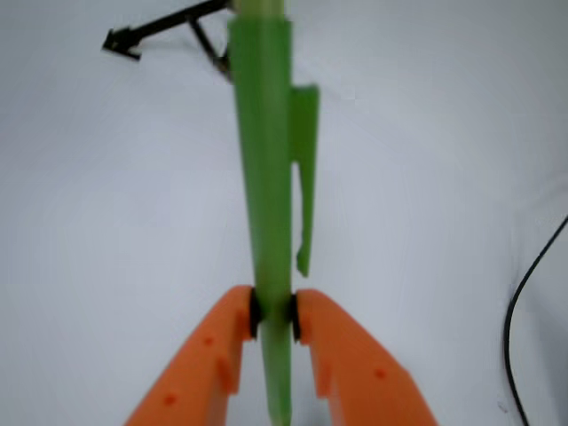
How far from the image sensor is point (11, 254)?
0.653ft

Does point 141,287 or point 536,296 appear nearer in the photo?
point 141,287

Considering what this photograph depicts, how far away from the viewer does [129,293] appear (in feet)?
0.721

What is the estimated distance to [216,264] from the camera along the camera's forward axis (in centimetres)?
25.6

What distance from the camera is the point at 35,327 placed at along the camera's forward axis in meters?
0.189

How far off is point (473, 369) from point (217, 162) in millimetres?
362

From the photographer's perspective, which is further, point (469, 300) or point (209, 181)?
point (469, 300)

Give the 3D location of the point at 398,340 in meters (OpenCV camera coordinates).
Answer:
(0.107, 0.126, 0.312)

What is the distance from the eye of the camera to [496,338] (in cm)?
38.4

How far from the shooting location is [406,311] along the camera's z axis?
33.2cm

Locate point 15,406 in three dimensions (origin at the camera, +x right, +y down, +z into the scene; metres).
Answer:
(-0.162, 0.109, 0.169)

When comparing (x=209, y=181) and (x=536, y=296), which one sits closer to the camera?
(x=209, y=181)

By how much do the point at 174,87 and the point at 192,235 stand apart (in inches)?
6.14

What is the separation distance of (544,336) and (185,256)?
50.5 centimetres

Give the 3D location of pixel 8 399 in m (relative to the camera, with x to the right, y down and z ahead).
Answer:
(-0.166, 0.105, 0.169)

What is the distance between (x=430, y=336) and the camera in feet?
1.098

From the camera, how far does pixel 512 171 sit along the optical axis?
464 millimetres

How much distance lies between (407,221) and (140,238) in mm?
310

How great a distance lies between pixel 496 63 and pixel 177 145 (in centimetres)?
36.2

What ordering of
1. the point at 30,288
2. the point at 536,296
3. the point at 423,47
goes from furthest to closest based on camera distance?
1. the point at 536,296
2. the point at 423,47
3. the point at 30,288

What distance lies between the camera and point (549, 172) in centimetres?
45.0

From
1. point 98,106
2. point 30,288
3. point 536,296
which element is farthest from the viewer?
point 536,296

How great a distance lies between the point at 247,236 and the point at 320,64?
254mm
